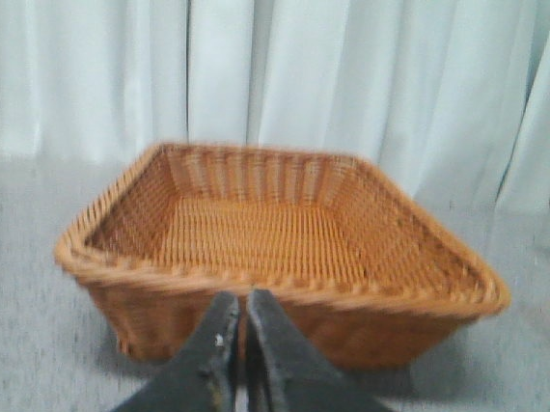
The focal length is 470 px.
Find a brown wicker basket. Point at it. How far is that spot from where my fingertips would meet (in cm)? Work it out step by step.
Where the fingertips would meet: at (240, 347), depth ~ 11.6 cm
Brown wicker basket: at (199, 221), depth ~ 46.7 cm
Forward = object depth - fingertip depth = 46.7 - 11.6 = 35.1 cm
Right of the fingertips ~ -4.2 cm
Down from the fingertips ~ -2.4 cm
Distance = sqrt(forward**2 + right**2 + down**2) = sqrt(35.1**2 + (-4.2)**2 + (-2.4)**2) = 35.4 cm
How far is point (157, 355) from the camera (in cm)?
27.2
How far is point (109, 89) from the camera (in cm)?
65.1
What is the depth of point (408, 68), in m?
0.64
